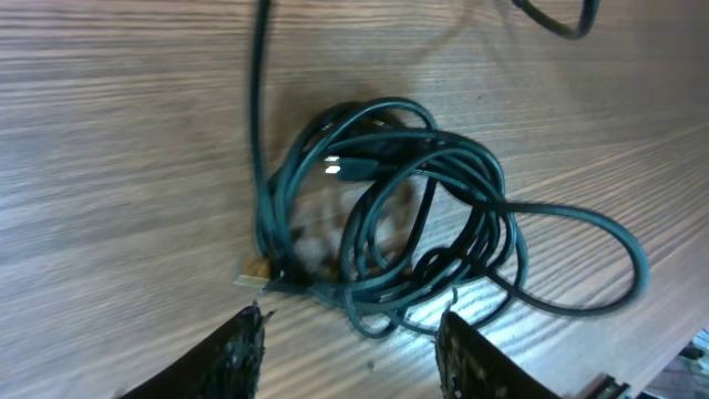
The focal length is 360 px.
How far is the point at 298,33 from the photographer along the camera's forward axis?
0.180m

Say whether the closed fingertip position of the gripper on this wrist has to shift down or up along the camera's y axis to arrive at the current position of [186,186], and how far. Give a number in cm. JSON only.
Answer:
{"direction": "up", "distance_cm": 4.0}

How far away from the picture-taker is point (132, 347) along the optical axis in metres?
0.154

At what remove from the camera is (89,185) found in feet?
0.467

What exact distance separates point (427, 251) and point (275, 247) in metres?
0.094

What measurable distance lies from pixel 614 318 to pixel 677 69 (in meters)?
0.282

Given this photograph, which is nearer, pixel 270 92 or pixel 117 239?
pixel 117 239

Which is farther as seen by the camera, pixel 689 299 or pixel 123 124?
pixel 689 299

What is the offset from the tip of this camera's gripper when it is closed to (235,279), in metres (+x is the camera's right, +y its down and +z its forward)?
(-0.057, 0.005, 0.079)

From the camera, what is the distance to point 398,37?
0.686 feet

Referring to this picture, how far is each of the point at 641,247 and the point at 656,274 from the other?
54 mm

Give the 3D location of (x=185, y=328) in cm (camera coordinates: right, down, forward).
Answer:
(-7.8, 5.9, 16.4)

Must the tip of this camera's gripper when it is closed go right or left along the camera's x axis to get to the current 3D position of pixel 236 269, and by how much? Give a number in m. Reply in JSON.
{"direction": "left", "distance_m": 0.056}

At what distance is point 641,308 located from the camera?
0.396 meters

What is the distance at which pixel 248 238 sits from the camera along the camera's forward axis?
6.90 inches

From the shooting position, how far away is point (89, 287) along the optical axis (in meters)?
0.145

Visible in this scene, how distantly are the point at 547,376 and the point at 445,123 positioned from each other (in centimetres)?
24.7

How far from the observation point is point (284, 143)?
18.1 centimetres

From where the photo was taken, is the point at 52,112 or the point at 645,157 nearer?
the point at 52,112

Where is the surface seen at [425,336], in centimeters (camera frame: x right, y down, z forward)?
(4.7, 9.0, 23.9)

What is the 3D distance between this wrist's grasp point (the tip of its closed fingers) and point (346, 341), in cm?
12.3

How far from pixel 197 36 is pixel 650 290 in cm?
50.7

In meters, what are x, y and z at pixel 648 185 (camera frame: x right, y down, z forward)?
(0.315, -0.016, 0.381)

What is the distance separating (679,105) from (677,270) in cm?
19.9

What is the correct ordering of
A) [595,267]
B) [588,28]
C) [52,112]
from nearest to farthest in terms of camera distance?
[52,112] → [588,28] → [595,267]

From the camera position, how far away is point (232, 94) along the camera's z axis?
0.166 metres

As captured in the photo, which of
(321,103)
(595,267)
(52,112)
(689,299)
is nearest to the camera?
(52,112)
